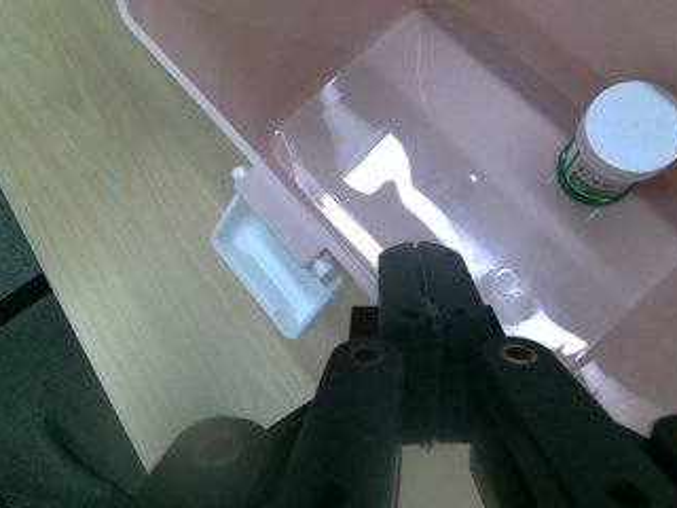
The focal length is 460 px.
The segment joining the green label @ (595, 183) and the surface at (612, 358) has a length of 8.2 cm.
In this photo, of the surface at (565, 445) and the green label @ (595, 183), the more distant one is the green label @ (595, 183).
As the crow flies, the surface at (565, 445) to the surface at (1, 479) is 40.8 cm.
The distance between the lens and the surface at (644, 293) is 21.6 cm.
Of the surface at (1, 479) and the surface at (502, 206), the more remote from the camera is the surface at (1, 479).
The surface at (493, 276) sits 23.3 cm from the camera.
